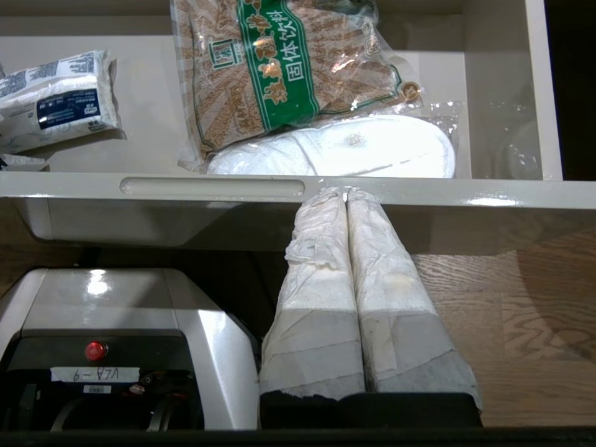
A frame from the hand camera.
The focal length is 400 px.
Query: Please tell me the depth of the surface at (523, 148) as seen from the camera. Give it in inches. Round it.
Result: From where the picture was taken, the surface at (523, 148) is about 11 inches away.
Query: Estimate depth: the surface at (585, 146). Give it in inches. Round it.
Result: The surface at (585, 146) is at a depth of 32 inches.
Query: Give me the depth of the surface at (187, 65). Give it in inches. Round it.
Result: The range from the camera to the surface at (187, 65) is 16 inches.
